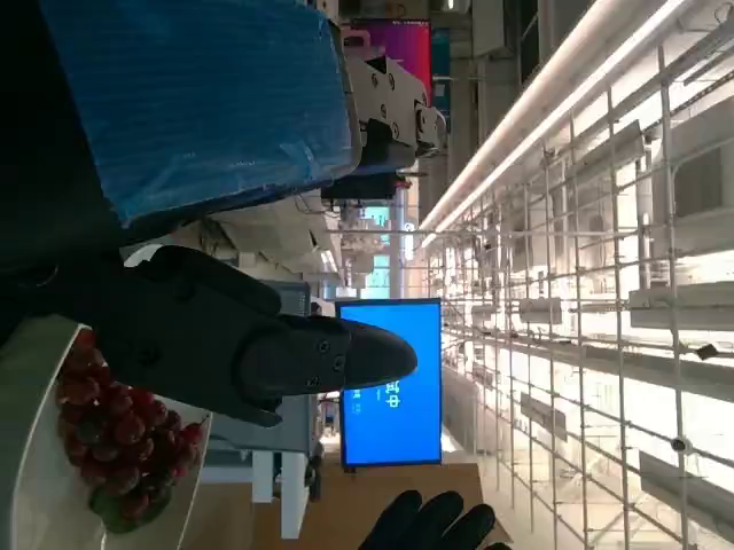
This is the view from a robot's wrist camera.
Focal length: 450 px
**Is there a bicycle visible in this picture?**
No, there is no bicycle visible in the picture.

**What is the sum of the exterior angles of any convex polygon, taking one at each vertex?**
The exterior angles of any convex polygon sum to 360 degrees.

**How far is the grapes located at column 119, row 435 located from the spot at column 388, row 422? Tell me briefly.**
Around 120.0cm.

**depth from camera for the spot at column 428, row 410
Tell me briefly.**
Approximately 142.9cm.

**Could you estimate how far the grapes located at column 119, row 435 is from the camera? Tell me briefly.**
Roughly 29.7cm from the viewpoint.

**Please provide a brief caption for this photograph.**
Dark gripper beside red grapes

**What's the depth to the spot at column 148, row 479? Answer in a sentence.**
Its depth is about 32.9cm.

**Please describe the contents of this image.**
The image, which appears turned on its side, shows a dark gripper near a bunch of red grapes in a pale container, with a lit blue screen, a black-gloved or robotic hand and a brightly lit grid structure in view.

